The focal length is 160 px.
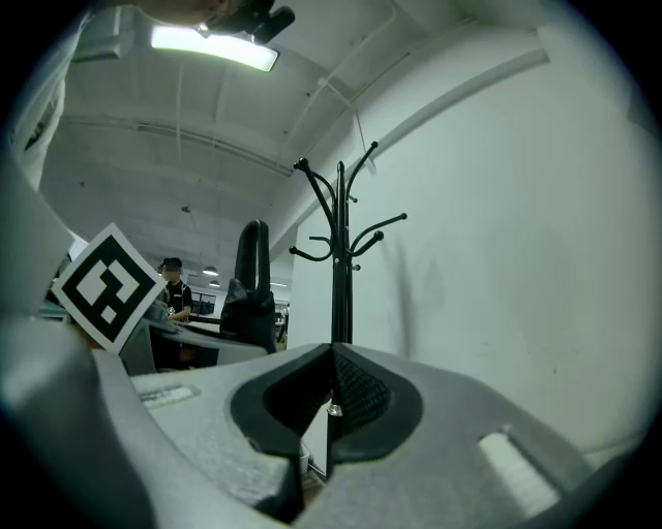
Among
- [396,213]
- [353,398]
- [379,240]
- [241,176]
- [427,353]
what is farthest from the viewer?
[241,176]

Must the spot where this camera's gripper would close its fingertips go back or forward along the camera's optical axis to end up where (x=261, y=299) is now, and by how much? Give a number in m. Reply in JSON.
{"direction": "forward", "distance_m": 0.063}

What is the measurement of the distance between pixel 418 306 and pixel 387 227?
1.250 ft

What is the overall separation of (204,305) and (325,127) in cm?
768.1

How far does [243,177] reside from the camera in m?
2.678

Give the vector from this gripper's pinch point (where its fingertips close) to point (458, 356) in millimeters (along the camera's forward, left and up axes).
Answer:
(241, -388, -224)

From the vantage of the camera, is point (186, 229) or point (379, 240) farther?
point (186, 229)

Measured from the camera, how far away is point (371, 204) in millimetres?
827

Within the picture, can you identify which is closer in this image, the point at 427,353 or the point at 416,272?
the point at 427,353

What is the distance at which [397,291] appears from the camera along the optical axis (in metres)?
0.588

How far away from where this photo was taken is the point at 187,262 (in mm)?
5711

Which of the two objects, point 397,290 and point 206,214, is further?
point 206,214

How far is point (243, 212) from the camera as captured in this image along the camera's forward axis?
3.706m

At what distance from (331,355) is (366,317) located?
0.632 m

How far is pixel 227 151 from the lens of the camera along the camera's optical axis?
192.0 cm

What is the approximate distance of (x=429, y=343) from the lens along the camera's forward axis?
435 millimetres

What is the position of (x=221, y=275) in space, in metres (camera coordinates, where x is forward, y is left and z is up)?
(5.947, 4.720, -0.478)

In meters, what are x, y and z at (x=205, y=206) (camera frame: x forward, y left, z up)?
(3.302, 3.293, 1.528)

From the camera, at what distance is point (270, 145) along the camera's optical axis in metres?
1.968

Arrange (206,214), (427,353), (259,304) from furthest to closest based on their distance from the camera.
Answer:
(206,214) > (427,353) > (259,304)

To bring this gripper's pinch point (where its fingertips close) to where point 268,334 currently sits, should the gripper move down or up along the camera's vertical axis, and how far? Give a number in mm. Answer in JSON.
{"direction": "down", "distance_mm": 31}

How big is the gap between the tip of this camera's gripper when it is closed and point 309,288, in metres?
1.096

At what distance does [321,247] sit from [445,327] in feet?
3.119

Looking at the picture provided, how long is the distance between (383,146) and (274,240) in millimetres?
2010

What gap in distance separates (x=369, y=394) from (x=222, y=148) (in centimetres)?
316.4

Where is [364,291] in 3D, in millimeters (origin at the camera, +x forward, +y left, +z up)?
(729, -160, -132)

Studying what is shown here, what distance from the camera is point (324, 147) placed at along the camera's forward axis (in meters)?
1.577
